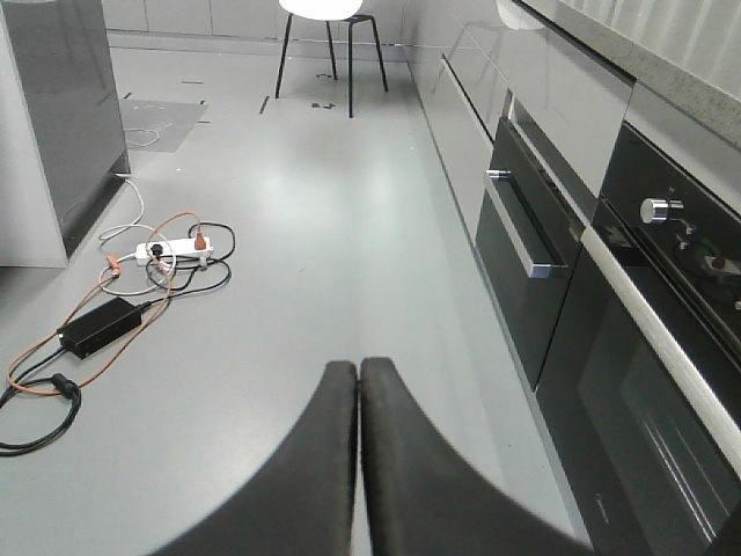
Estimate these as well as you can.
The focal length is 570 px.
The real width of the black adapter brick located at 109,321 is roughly 97 mm.
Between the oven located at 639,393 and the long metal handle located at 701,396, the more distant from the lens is the oven.
